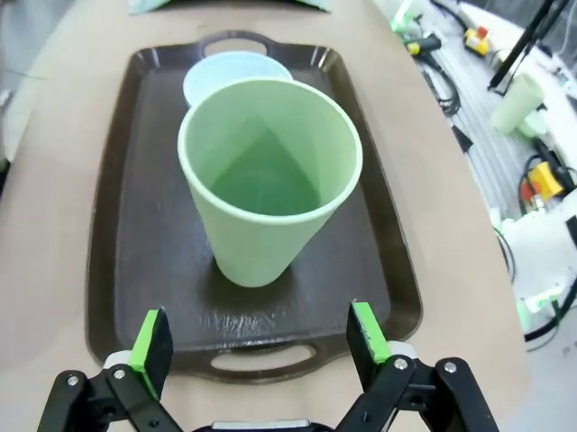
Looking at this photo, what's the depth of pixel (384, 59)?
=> Roughly 0.472 m.
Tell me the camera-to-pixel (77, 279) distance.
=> Roughly 0.259 m.
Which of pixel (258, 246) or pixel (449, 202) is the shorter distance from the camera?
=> Pixel (258, 246).
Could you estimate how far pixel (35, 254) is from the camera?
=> Roughly 0.260 m.
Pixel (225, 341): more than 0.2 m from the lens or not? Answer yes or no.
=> Yes.
